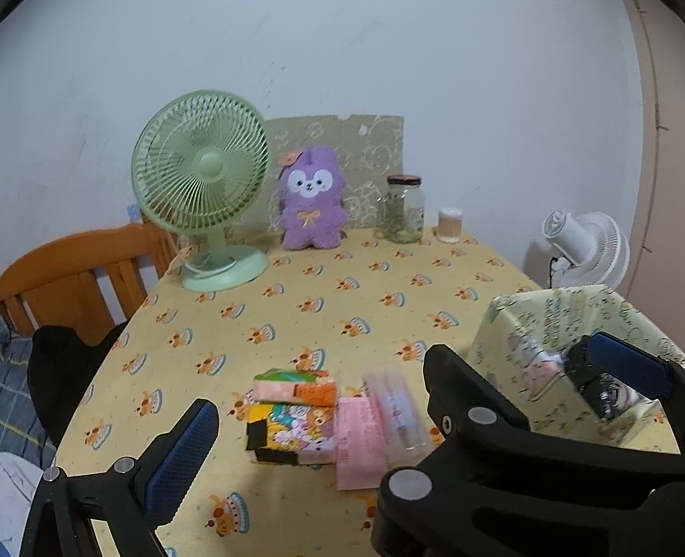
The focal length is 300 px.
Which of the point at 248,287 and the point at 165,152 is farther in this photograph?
the point at 248,287

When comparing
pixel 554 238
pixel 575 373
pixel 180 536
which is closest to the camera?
pixel 180 536

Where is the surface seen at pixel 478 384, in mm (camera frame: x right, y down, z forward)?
(38, 29, 74)

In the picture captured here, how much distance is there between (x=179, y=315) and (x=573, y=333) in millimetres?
542

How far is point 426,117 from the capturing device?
2.087 feet

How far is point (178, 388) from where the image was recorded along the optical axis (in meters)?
0.283

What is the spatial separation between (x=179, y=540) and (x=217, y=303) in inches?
13.99

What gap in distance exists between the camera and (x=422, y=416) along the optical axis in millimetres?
247

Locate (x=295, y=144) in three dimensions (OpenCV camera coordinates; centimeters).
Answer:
(-10.3, -30.5, 63.0)

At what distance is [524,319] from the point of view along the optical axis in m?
0.249

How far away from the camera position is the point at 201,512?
0.528ft

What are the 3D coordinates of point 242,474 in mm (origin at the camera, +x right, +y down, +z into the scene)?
(-82, 156, 197)

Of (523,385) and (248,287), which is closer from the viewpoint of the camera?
(523,385)

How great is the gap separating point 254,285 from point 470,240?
0.490 m

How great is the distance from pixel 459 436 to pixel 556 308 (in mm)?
273

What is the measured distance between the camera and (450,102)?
2.038 feet

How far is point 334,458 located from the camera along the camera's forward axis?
0.663ft

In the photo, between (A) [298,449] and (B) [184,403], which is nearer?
(A) [298,449]

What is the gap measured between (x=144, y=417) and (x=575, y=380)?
1.394ft

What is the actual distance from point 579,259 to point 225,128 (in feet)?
2.863

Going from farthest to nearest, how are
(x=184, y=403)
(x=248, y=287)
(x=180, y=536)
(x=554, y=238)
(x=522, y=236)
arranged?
(x=522, y=236), (x=554, y=238), (x=248, y=287), (x=184, y=403), (x=180, y=536)

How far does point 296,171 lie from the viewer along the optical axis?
0.601 metres

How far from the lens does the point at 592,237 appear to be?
630 mm
